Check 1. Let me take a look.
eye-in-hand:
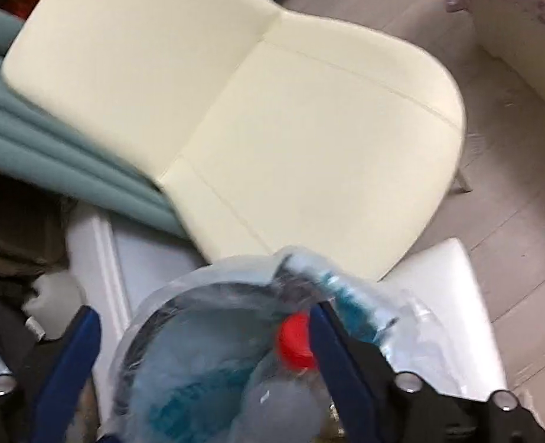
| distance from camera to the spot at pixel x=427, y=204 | 17 in |
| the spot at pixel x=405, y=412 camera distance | 3 in |
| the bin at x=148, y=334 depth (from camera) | 10 in |
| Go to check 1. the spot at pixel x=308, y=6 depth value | 47 in |
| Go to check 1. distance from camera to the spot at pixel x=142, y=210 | 22 in |
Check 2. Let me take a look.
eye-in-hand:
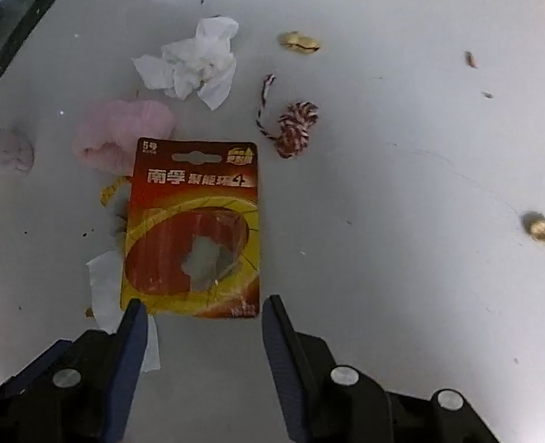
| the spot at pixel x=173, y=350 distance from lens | 10 in |
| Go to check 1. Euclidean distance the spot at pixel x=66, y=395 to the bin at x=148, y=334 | 8 in |
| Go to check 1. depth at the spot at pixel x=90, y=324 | 4 in |
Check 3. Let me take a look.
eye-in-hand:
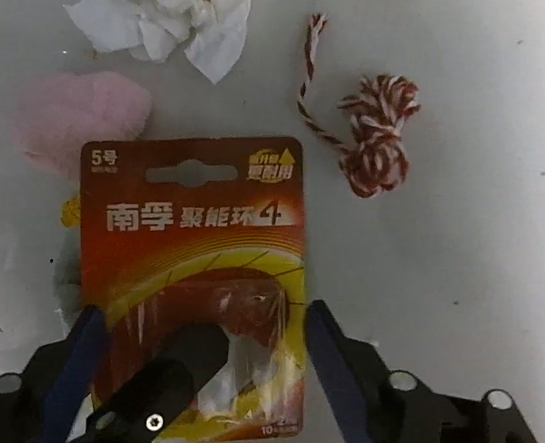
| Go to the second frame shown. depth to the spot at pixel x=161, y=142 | 9 in |
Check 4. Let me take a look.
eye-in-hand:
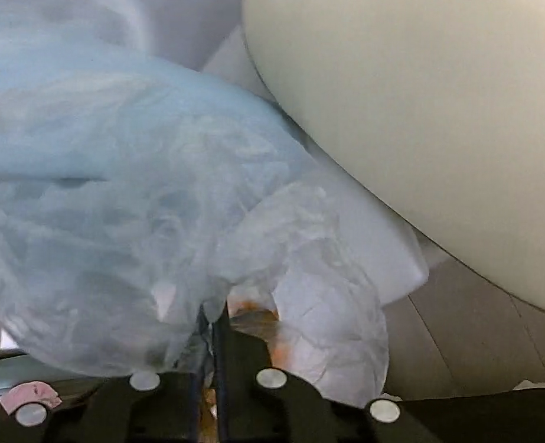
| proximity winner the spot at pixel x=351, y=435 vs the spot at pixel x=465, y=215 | the spot at pixel x=351, y=435 |
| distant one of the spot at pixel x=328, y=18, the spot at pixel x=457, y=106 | the spot at pixel x=328, y=18 |
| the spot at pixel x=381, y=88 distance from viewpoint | 9 in |
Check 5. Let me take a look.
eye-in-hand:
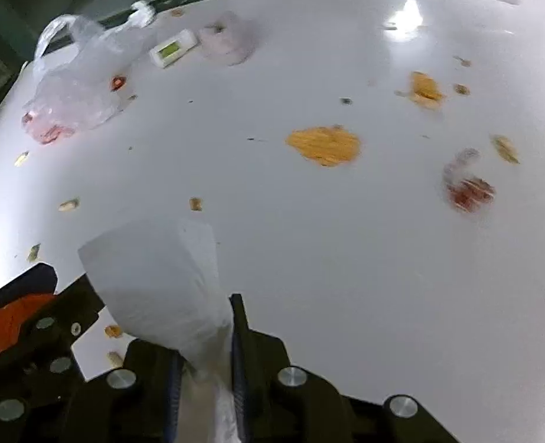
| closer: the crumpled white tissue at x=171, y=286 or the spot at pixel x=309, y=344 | the crumpled white tissue at x=171, y=286 |
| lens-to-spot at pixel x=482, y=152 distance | 11 in |
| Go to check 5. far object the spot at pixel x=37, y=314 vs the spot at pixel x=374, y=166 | the spot at pixel x=374, y=166 |
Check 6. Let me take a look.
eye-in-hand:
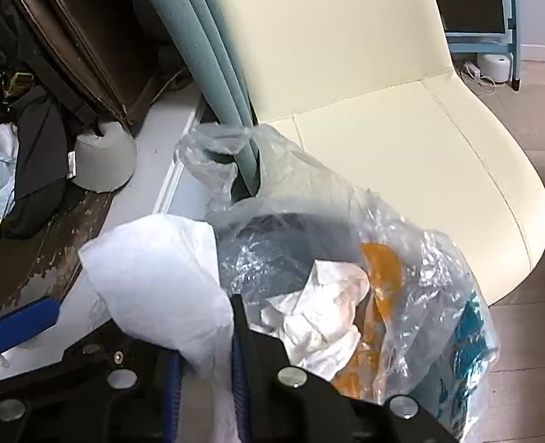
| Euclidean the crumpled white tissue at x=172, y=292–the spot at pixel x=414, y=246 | 4 in |
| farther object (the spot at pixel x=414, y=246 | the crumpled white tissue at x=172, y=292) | the spot at pixel x=414, y=246 |
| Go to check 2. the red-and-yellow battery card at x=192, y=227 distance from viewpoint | 8 in |
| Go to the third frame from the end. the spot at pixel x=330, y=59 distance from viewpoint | 10 in |
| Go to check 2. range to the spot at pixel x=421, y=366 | 8 in |
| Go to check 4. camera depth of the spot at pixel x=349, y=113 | 10 in |
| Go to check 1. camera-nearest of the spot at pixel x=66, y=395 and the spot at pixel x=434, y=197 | the spot at pixel x=66, y=395 |
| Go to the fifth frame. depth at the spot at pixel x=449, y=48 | 13 in |
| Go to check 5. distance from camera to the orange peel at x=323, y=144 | 13 in |
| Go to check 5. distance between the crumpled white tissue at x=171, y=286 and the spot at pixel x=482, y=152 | 11 in |
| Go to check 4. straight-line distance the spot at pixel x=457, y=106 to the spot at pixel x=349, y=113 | 3 in |
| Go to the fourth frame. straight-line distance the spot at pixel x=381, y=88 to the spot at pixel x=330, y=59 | 2 in |
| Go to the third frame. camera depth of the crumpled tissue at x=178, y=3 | 5 in |
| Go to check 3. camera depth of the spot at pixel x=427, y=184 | 5 in |
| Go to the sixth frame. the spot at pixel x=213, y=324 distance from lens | 4 in |
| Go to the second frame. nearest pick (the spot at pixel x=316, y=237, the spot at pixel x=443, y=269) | the spot at pixel x=443, y=269 |
